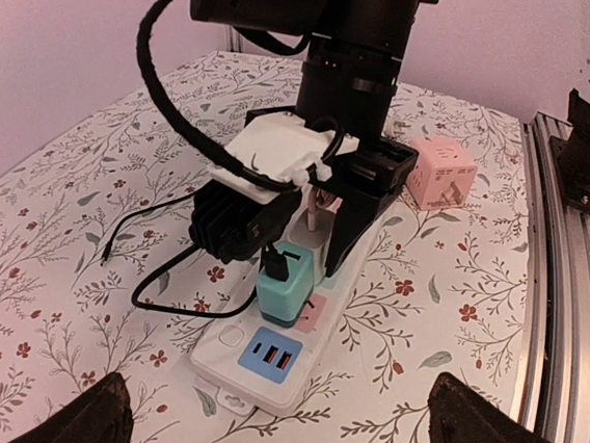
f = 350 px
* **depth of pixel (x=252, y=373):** 21.5 cm
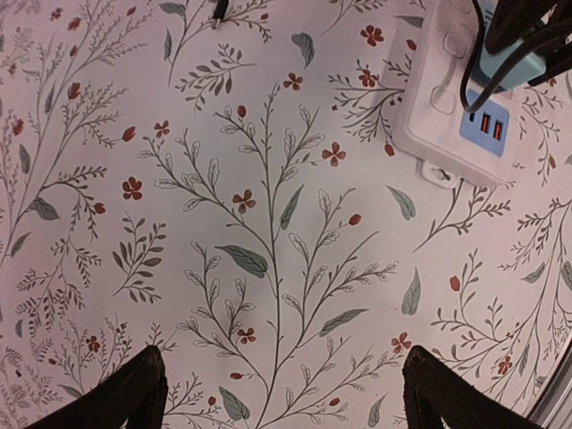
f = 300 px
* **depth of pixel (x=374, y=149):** 18.3 cm
